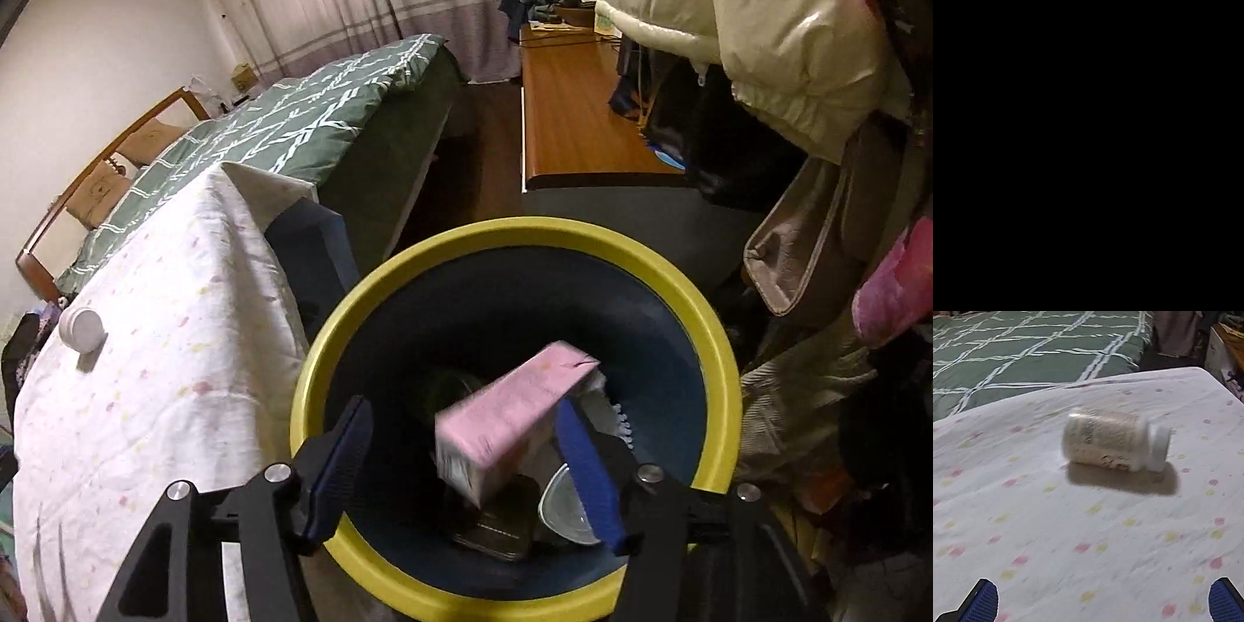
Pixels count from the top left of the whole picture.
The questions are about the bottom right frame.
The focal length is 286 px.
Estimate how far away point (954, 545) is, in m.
0.185
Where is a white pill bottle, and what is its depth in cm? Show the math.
Pixel: (1112, 444)
Edge pixels: (1062, 434), (1169, 447)
Apparent size = sqrt((1169 - 1062)**2 + (447 - 434)**2) = 108 px
Physical size ~ 8.2 cm
Depth = focal length * physical size / apparent size = 286 * 8.2 / 108 = 21.7 cm
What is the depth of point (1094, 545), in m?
0.189
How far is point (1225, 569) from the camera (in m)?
0.176
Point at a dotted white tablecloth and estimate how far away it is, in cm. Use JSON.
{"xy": [1010, 555], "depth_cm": 18.2}
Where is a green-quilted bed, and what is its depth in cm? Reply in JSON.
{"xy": [973, 356], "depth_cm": 99.5}
